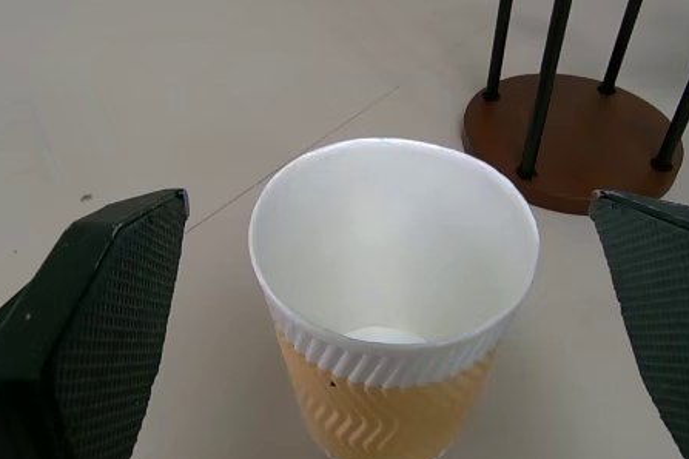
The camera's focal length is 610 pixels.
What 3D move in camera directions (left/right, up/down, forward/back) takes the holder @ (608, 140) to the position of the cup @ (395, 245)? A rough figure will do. 12 centimeters to the left, 4 centimeters down and 10 centimeters back
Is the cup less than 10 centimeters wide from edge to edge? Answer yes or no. yes
